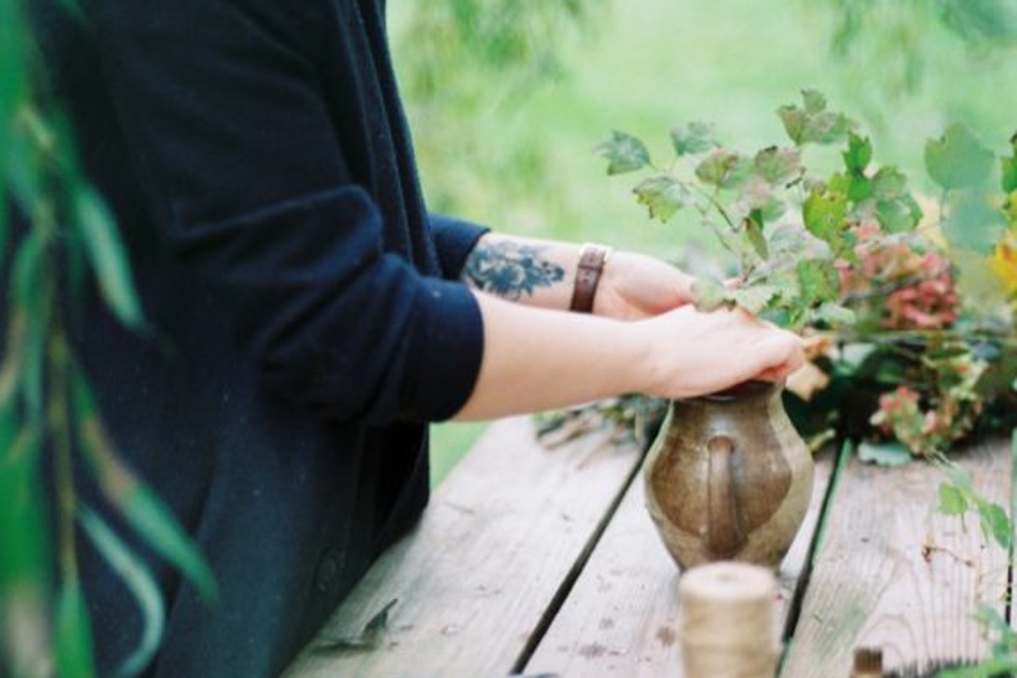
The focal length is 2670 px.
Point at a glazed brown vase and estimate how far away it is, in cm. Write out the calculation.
Pixel: (729, 478)
Edge pixels: (712, 560), (748, 382)
Size in pixels = √((748 − 712)² + (560 − 382)²) = 182 px
True size ≈ 13.0 cm
Depth = focal length × true size ÷ size in pixels = 2670 × 13.0 ÷ 182 = 190.7 cm
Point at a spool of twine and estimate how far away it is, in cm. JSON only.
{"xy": [727, 653], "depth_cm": 165.8}
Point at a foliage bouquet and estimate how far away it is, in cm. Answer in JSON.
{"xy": [904, 280], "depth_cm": 235.5}
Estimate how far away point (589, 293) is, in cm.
214.3
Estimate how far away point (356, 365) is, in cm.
178.8
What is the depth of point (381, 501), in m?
2.06
